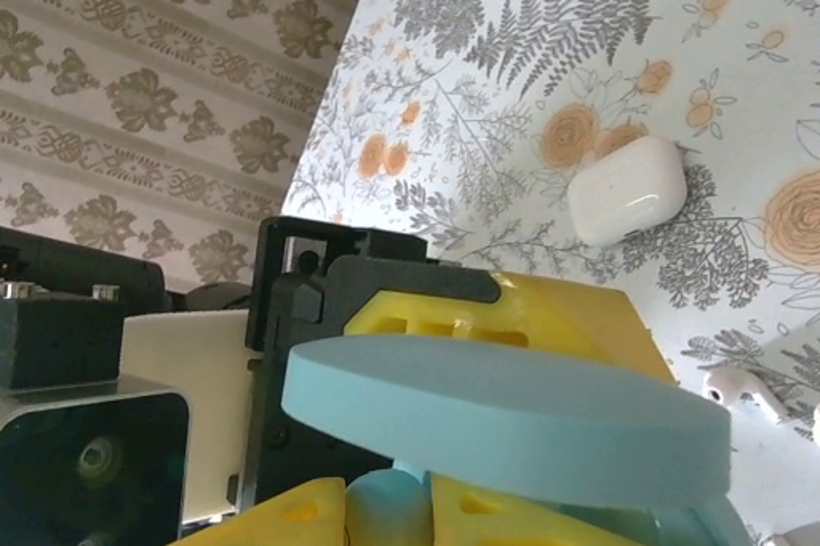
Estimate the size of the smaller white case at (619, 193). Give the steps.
True size ≈ 5.8 cm
Endpoints: (570, 215), (682, 167)
Apparent size = sqrt((682 - 570)^2 + (215 - 167)^2) = 122 px
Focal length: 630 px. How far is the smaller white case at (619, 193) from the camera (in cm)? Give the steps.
Depth = focal length * true size / apparent size = 630 * 5.8 / 122 = 30.0 cm
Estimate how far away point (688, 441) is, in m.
0.060
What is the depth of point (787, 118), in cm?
26.7
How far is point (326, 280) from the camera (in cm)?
13.3
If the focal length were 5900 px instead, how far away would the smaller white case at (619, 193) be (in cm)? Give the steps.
Depth = focal length * true size / apparent size = 5900 * 5.8 / 122 = 280.5 cm
